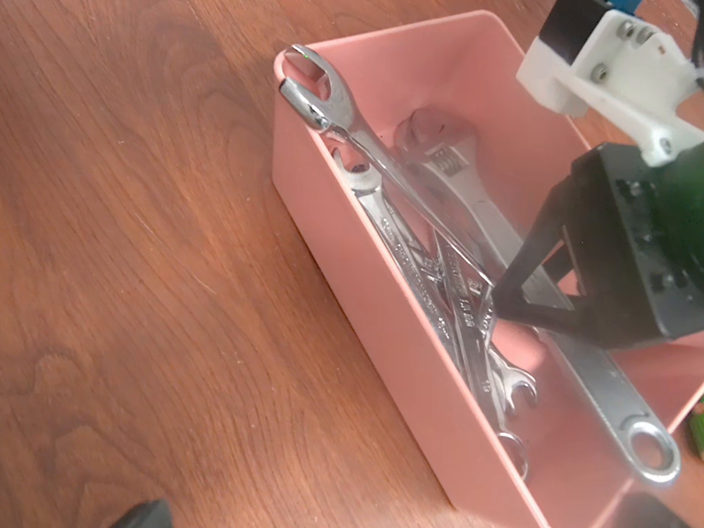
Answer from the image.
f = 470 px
Before grasping the box @ (376, 323), does the gripper need to go left? Format: JSON
Answer: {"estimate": true}
find the forward offset of the box @ (376, 323) from the fingertips along the tool axis
In inches, please. Format: JSON
Answer: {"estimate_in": 5.0}
